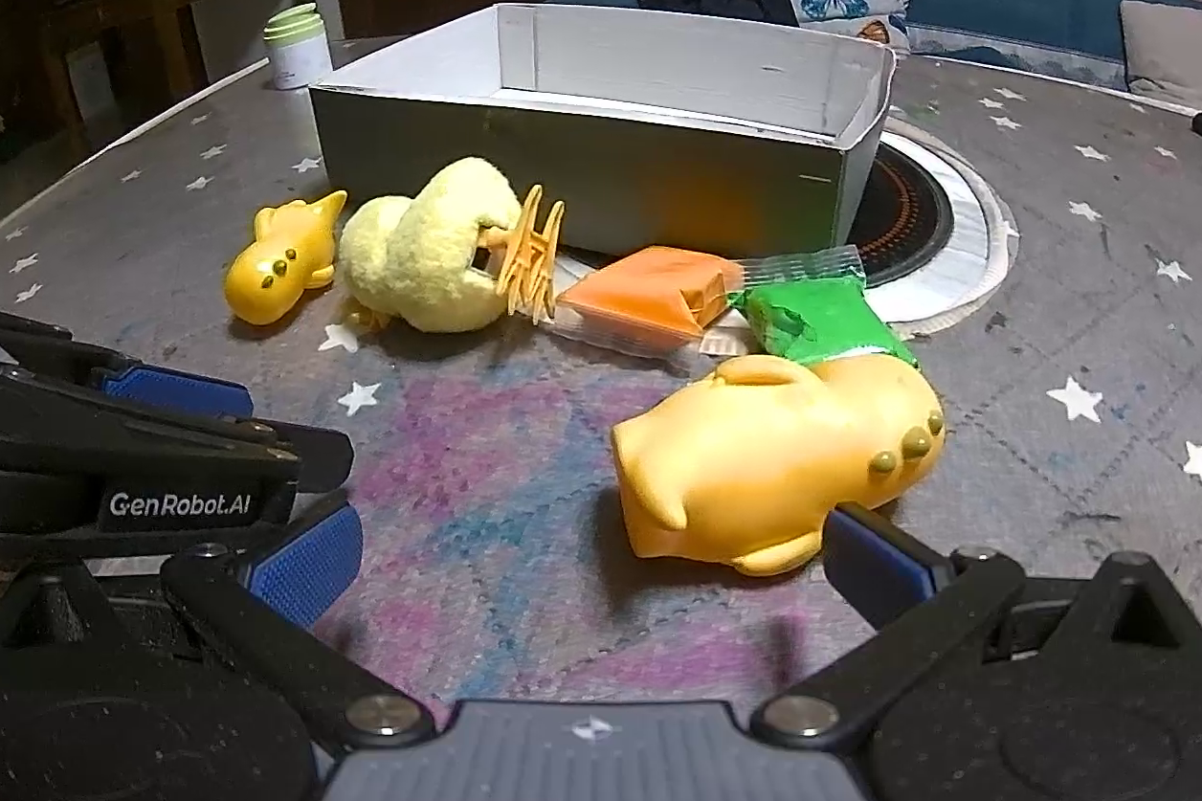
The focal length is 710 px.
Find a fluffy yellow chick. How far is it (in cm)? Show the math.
Pixel: (412, 257)
Edges: (412, 199), (471, 329)
Size in the image = √((471 − 412)² + (329 − 199)²) = 143 px
Actual size ≈ 5.3 cm
Distance from the camera = focal length × actual size / size in the image = 710 × 5.3 / 143 = 26.3 cm
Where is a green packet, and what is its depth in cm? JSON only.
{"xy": [807, 322], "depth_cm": 23.3}
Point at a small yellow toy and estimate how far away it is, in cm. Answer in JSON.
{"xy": [732, 474], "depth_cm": 16.4}
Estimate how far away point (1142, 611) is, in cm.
6.6
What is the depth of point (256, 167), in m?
0.460
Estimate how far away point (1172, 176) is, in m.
0.384
